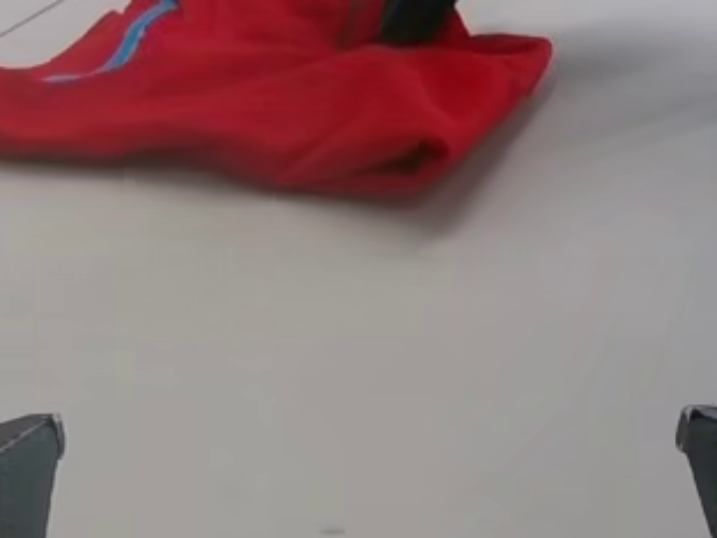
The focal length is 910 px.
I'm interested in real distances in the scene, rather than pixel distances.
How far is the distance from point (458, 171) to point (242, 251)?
97 mm

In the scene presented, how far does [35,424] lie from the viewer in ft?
0.290

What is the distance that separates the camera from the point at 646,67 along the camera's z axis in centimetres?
45.0

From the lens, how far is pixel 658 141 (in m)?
0.381

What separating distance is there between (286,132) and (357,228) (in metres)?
0.053

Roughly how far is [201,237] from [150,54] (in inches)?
5.55

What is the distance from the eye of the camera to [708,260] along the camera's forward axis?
30.8cm

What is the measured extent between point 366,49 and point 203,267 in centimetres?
14.8

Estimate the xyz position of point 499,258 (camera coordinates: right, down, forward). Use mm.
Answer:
(44, -3, 300)

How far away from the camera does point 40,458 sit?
0.088 meters

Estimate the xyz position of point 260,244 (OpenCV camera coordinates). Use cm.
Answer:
(-3.4, -0.8, 30.4)

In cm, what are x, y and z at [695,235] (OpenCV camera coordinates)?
(11.2, -1.0, 32.0)

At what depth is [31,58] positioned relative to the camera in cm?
47.7

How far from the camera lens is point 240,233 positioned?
31.0 cm

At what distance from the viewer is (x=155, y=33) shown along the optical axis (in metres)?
0.438

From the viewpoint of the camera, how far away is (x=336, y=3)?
0.453 meters

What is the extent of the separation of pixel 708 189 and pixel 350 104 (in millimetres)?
135
